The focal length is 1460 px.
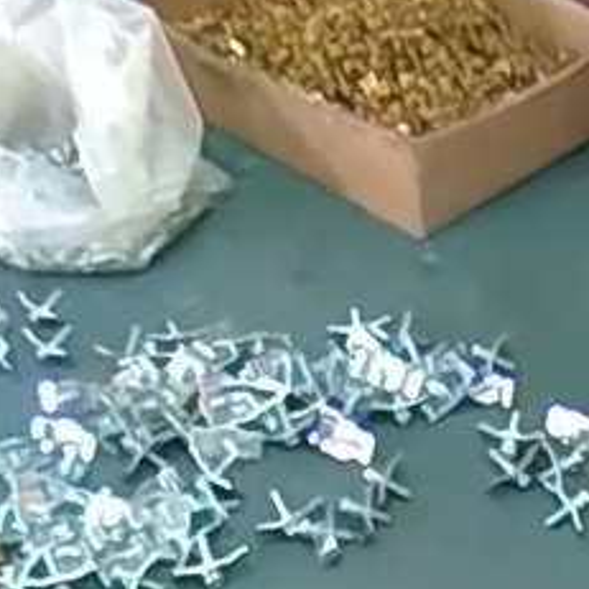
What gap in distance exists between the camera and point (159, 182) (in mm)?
626

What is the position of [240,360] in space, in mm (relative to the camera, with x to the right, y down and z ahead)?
(-20, 25, 562)

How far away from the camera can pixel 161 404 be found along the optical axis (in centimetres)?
55.0

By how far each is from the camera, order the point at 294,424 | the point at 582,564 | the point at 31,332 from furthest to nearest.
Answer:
the point at 31,332 > the point at 294,424 > the point at 582,564

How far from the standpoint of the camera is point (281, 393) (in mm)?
544

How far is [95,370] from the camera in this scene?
56.8 centimetres

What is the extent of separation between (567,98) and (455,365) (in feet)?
0.53

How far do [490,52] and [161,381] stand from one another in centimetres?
24.6

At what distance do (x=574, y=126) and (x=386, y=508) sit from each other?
242 millimetres

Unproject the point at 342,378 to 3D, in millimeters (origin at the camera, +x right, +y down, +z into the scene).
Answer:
(18, 32, 551)

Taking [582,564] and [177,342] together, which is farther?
[177,342]

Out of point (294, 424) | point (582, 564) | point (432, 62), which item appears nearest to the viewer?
point (582, 564)

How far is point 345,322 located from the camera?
58.0 cm

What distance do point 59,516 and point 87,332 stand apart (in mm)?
98

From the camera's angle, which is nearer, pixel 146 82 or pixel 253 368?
pixel 253 368

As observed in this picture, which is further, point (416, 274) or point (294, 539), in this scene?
point (416, 274)

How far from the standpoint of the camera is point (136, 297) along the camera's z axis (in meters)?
0.62

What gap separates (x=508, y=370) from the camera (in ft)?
1.83

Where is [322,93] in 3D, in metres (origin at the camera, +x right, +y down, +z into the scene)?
(0.013, -0.090, 0.674)

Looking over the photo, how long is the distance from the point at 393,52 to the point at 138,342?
0.644 ft

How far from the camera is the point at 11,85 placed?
69.7 cm

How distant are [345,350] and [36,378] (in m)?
0.12

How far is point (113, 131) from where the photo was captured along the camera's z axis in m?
0.63
